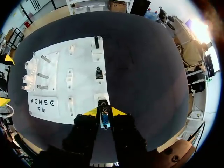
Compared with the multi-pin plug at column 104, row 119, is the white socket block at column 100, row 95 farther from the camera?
Yes.
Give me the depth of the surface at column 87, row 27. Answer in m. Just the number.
0.216
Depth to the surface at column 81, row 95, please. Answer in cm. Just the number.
17.0
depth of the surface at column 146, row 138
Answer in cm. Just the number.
16.4
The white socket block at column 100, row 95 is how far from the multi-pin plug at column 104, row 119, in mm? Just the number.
60
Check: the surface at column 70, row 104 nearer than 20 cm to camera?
Yes.
